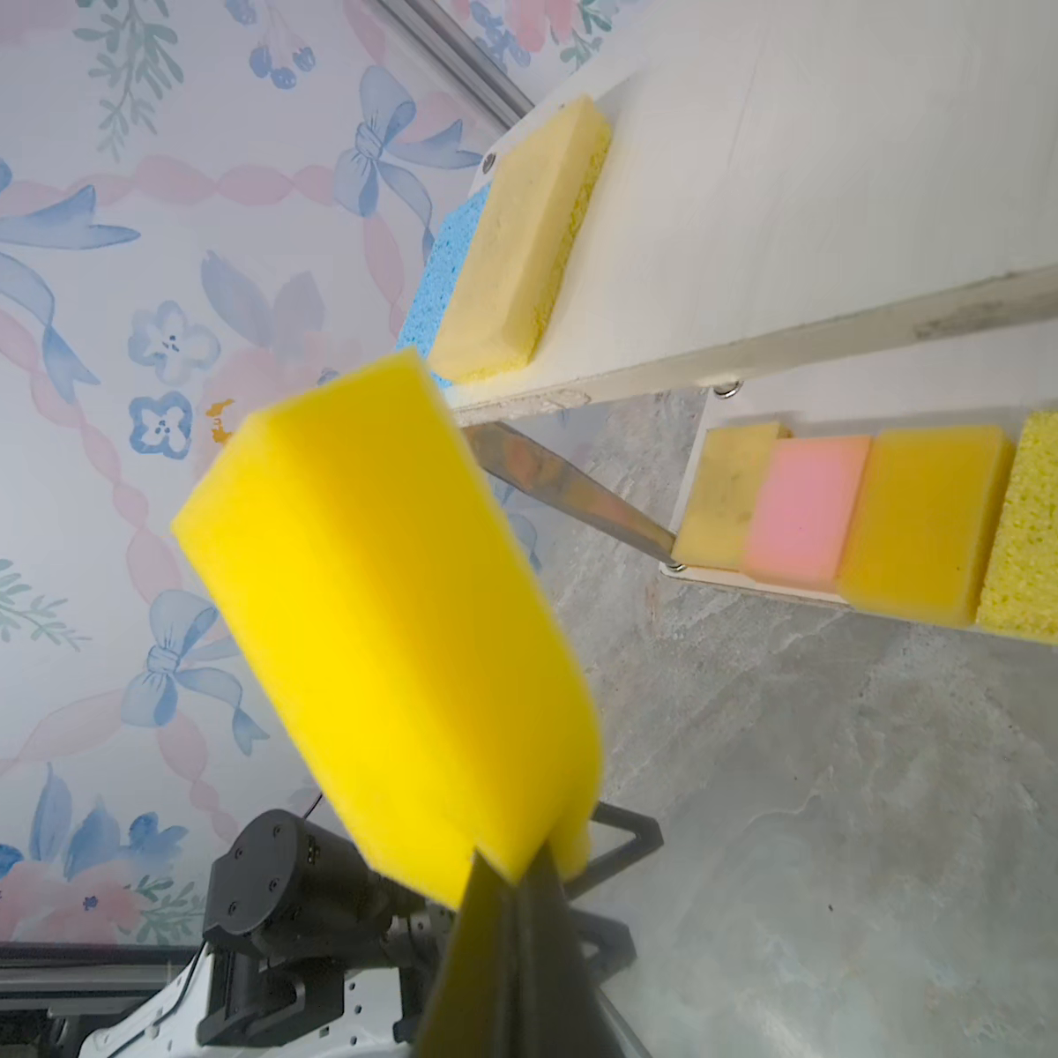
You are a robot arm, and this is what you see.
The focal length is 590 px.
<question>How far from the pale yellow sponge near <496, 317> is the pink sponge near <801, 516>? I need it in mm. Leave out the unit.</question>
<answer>274</answer>
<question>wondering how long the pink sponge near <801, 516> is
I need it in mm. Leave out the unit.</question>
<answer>104</answer>
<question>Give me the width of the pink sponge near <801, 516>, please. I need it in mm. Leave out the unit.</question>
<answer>65</answer>
